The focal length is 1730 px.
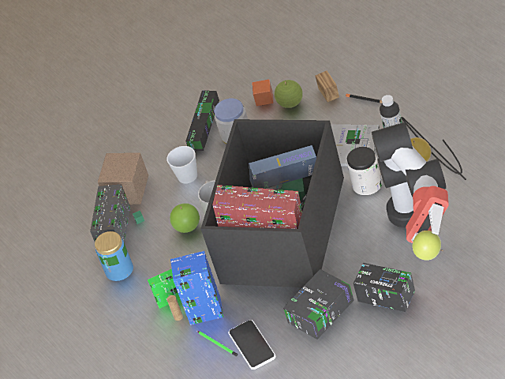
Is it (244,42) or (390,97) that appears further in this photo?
(244,42)

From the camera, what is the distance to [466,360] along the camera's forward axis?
4148 mm

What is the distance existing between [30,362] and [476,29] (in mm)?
1580

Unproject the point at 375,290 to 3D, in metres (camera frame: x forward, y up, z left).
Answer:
(4.271, -0.250, -0.303)

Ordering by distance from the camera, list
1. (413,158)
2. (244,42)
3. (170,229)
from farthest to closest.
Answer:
(244,42) → (170,229) → (413,158)

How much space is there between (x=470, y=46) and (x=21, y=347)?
151.1 cm

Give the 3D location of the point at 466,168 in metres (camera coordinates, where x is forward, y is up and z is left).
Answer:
(4.566, 0.055, -0.566)

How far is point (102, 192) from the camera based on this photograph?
183.26 inches

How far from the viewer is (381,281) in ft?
14.012

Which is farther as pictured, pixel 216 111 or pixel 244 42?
pixel 244 42

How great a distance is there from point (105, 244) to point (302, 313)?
1.879 ft

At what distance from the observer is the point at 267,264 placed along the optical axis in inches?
171.88

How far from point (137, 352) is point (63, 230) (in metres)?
0.511

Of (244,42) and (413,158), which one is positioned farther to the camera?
(244,42)

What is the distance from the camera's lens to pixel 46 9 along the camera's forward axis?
17.652 ft

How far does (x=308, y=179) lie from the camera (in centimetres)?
465.5

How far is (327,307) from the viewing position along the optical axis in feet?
13.991

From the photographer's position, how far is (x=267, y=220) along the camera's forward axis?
168.10 inches

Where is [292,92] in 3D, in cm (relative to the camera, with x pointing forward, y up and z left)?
(480.8, 26.9, -11.1)

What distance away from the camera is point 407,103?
477.6 centimetres

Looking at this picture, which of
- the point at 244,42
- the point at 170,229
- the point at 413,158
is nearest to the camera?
the point at 413,158

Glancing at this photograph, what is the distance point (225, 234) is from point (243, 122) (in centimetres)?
37.2

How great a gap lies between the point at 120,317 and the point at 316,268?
1.726ft
